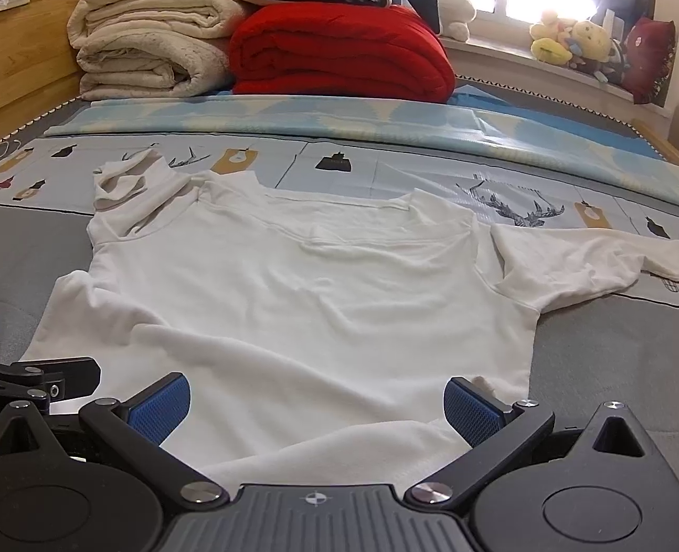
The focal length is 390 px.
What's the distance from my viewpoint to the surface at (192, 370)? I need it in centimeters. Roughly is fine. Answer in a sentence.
Relative to the camera, the surface at (192, 370) sits at a depth of 29 centimeters.
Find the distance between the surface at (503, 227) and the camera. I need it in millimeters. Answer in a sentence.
The estimated depth of the surface at (503, 227) from the camera is 451 millimeters.
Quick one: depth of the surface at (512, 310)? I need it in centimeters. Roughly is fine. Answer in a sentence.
The z-distance from the camera to the surface at (512, 310) is 35 centimeters.
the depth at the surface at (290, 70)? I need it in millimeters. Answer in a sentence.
The distance from the camera to the surface at (290, 70) is 872 millimeters.
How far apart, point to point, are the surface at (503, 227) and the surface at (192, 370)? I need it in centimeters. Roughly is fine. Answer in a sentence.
The straight-line distance between the surface at (503, 227) and the surface at (192, 370) is 38 centimeters.
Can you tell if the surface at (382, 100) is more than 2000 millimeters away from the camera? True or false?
False
